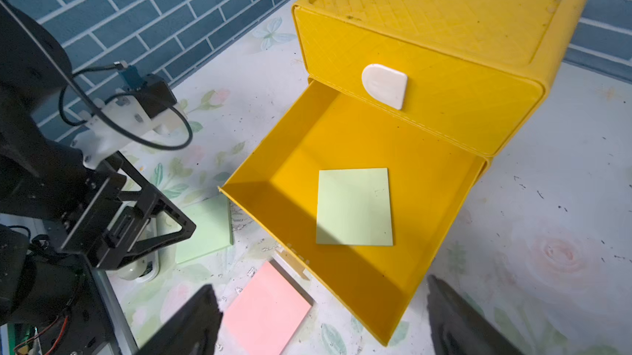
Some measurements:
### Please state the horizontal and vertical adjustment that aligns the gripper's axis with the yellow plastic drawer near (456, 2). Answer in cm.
To line the gripper up with the yellow plastic drawer near (456, 2) in its own frame, it should move 10.1 cm right and 9.7 cm up.

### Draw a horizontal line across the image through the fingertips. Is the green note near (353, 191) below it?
Nope.

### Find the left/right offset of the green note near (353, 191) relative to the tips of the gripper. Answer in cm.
To line the gripper up with the green note near (353, 191), it needs to move 3.9 cm right.

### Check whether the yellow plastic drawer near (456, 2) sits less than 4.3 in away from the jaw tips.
Nope

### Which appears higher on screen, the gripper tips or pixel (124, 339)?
The gripper tips are higher in the photo.

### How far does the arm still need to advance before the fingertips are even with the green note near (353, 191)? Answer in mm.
The approach-axis offset between the TCP and the green note near (353, 191) is 161 mm.

